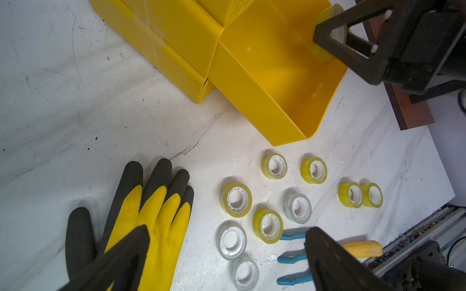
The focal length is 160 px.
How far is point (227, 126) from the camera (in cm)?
28.8
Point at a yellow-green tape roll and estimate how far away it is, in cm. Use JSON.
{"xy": [267, 222], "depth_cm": 27.7}
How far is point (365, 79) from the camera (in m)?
0.143
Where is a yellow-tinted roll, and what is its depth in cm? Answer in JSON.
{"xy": [372, 197], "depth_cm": 35.6}
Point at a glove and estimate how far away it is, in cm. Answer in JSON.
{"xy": [156, 207], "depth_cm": 20.7}
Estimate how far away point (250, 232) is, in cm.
26.4
